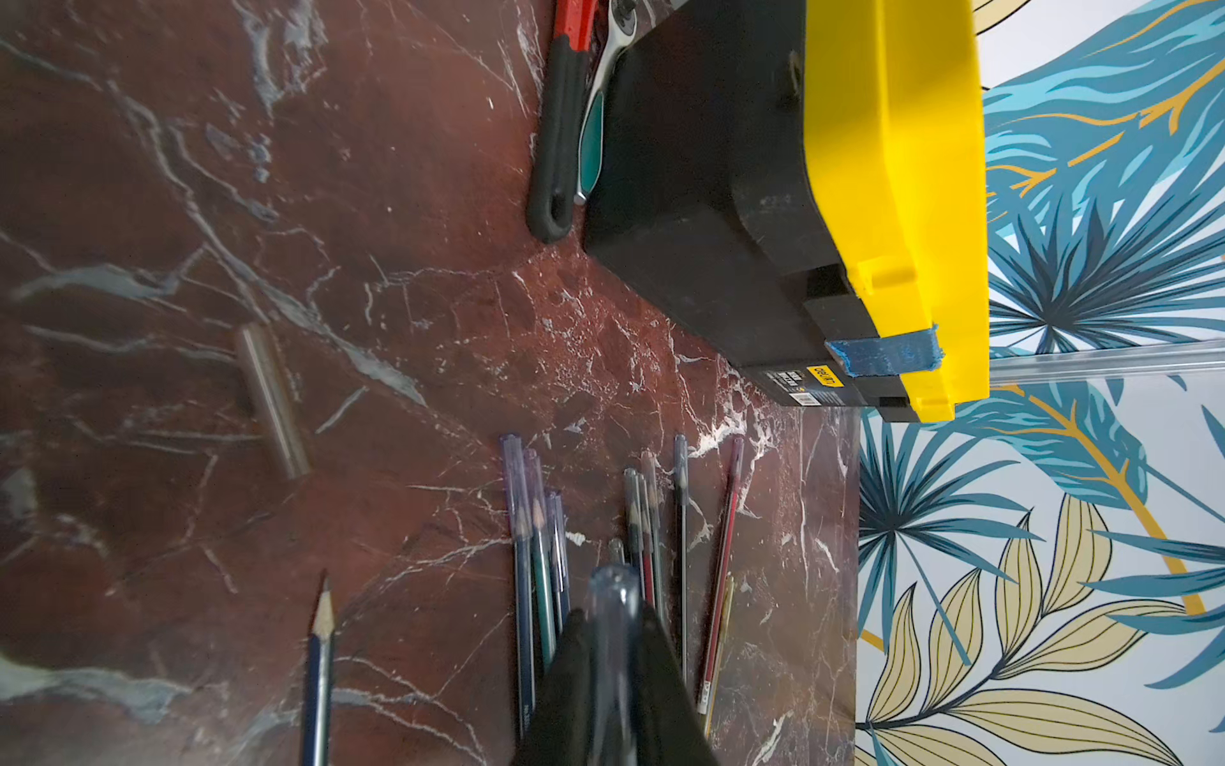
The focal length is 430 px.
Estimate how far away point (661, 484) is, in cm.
30.2
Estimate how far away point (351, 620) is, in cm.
15.1
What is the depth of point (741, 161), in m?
0.17
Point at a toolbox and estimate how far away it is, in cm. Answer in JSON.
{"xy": [788, 200], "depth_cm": 16.3}
